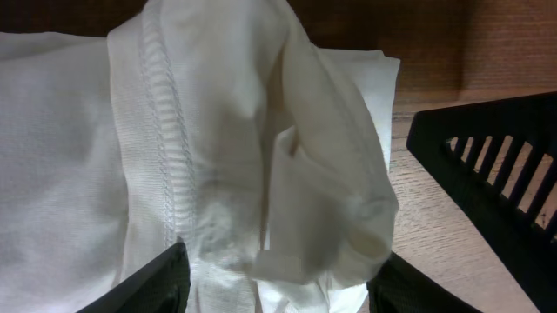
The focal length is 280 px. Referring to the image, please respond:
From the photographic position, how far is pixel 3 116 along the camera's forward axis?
4.43 inches

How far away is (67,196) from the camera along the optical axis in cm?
12.4

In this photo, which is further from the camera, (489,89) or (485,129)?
(489,89)

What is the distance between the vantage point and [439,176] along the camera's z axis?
9.8 centimetres

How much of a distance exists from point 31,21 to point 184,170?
87 mm

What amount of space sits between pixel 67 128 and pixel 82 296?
8.3 centimetres

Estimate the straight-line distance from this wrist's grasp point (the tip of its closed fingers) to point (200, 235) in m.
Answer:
0.030

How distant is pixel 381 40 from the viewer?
5.83 inches

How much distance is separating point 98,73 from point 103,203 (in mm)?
58

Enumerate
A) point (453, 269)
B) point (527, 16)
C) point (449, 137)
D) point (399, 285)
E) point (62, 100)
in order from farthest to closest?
1. point (453, 269)
2. point (527, 16)
3. point (62, 100)
4. point (449, 137)
5. point (399, 285)

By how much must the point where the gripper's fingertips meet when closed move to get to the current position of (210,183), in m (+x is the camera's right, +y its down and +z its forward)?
(-0.024, -0.024, 0.008)

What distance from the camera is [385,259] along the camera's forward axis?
0.262ft

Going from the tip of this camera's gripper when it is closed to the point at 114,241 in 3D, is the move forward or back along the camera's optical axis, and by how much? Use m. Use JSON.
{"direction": "forward", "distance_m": 0.038}

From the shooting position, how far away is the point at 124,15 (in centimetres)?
11.7

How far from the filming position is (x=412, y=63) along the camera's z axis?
0.156 meters

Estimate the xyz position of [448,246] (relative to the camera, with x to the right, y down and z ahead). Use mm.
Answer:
(126, 67, 210)

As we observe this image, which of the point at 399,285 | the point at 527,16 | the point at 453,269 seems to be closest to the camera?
the point at 399,285

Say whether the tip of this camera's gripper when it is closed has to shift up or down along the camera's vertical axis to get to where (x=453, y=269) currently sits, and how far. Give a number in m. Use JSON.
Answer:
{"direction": "down", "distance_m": 0.054}

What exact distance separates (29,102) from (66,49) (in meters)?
0.026

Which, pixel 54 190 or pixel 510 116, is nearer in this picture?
pixel 510 116

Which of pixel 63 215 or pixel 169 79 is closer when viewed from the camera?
pixel 169 79

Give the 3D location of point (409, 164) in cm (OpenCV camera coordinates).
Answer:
(8.1, 0.5, 17.7)

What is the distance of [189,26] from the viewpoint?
0.096 metres

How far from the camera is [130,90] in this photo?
0.349 feet

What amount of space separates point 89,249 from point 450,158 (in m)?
0.157

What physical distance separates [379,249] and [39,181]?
0.139m

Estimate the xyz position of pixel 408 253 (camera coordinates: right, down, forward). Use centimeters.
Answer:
(9.2, 6.9, 20.1)
